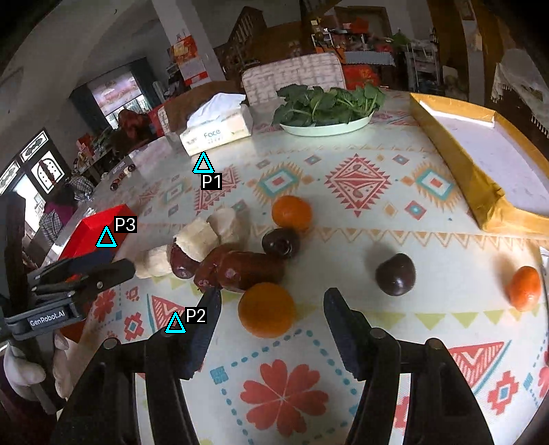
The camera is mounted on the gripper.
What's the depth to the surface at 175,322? 15.8 cm.
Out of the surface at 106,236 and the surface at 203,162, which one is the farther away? The surface at 203,162.
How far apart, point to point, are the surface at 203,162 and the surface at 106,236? 21.4 cm.
